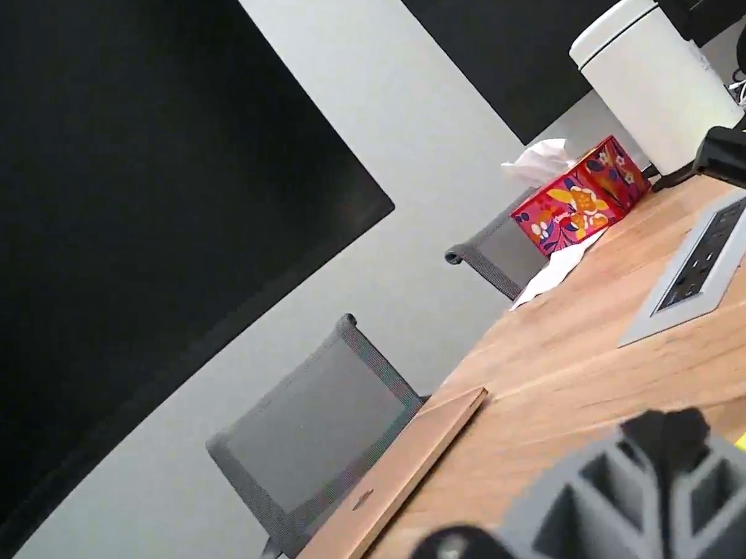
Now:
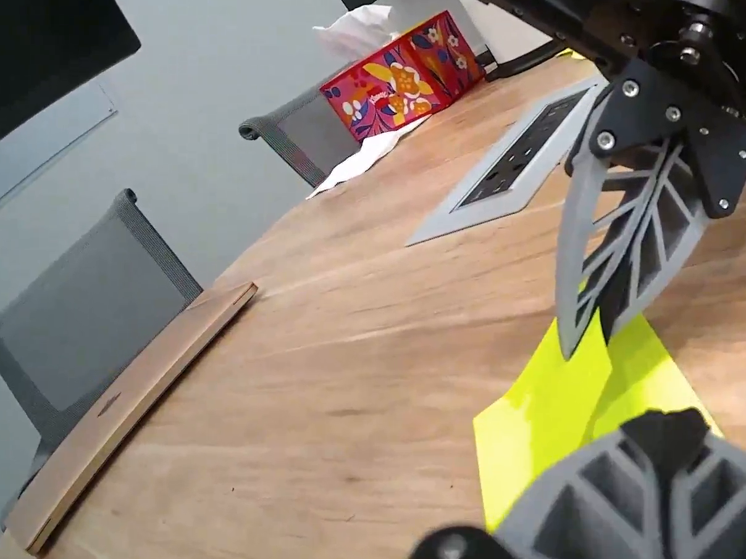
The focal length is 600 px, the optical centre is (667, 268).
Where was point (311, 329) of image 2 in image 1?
[547, 423]
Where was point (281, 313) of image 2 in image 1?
[515, 412]
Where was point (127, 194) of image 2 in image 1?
[348, 318]
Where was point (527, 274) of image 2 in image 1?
[733, 364]
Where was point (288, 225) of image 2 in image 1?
[500, 335]
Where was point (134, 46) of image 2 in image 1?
[389, 208]
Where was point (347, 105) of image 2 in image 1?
[535, 227]
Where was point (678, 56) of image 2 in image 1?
out of view
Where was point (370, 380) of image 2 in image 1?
hidden
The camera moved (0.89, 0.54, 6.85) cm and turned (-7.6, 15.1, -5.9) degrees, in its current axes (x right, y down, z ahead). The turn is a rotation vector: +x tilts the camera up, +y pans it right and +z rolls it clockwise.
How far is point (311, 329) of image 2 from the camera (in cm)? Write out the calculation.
Same point in image 1: (547, 423)
Lens distortion: too large to triangulate
Depth by eye ≈ 40.0 cm
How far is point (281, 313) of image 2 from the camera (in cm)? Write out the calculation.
Same point in image 1: (515, 412)
Lens distortion: too large to triangulate
Depth by eye ≈ 46.4 cm
